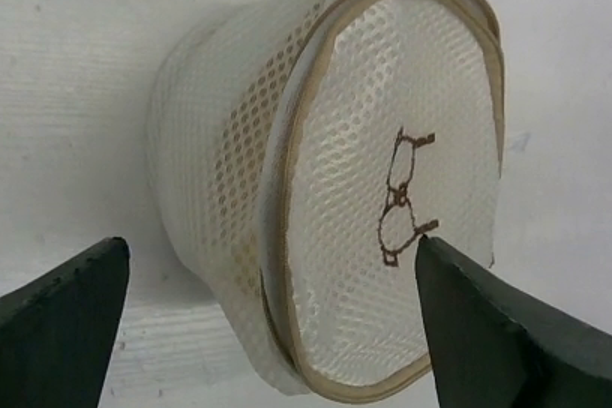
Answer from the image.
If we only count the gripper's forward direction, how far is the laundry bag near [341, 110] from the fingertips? 0.059m more.
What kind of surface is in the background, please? A pale, whitish surface
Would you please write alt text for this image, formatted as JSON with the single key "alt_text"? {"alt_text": "A white mesh laundry bag with tan edging and a brown embroidered motif, seen between two dark gripper fingers."}
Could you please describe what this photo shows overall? A white mesh container with tan trim lies on its side, with a brown embroidered design resembling a bra on its round end. Two dark gripper fingers reach in from the lower left and lower right. The background is a pale, whitish surface.
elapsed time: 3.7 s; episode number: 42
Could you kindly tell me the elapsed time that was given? 3.7 s
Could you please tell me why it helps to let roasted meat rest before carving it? Resting helps the meat hold on to more of its juices when it is cut.
